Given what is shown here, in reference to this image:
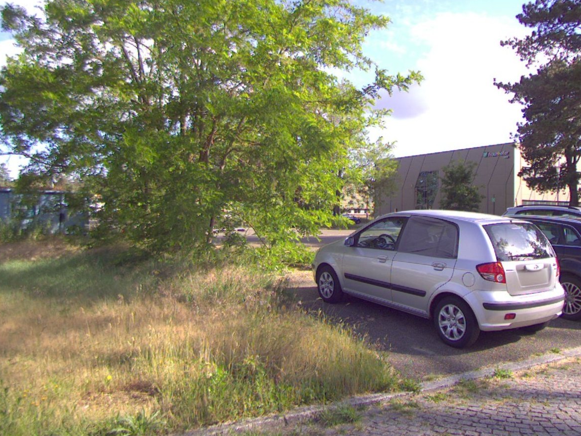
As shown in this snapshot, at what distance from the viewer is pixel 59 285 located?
25.5 feet

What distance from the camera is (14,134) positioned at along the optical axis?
11130 millimetres

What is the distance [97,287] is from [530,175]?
47.8m

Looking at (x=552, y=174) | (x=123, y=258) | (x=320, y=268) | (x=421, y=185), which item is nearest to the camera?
(x=320, y=268)

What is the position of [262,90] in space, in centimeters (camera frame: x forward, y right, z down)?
(751, -43, -189)

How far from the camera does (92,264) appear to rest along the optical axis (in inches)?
362

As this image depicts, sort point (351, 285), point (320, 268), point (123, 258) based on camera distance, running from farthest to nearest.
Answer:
point (123, 258), point (320, 268), point (351, 285)

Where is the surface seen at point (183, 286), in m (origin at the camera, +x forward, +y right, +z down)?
(7.63, -1.64, 1.01)

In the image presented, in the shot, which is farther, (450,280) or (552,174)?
(552,174)

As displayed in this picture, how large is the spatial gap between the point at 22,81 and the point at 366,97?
6636mm

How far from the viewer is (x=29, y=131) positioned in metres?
13.2

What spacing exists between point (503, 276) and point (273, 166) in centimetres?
438

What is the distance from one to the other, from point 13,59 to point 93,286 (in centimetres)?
354

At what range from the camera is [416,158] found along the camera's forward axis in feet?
243

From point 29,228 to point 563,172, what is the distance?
43548mm

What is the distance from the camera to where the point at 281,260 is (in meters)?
11.6

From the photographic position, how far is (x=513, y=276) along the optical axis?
5.41m

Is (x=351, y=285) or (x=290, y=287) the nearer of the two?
(x=351, y=285)

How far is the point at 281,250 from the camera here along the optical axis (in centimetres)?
1167

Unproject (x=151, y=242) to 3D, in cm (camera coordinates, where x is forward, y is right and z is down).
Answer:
(936, -262, 44)

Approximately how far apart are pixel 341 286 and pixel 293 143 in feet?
9.46

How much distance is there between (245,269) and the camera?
27.6ft
